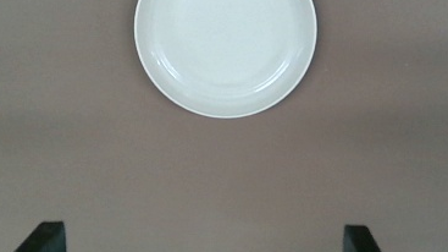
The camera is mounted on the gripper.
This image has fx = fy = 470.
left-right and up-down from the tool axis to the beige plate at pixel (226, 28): 0.1 centimetres left, 5.5 centimetres up.
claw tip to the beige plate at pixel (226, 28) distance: 38.5 centimetres.
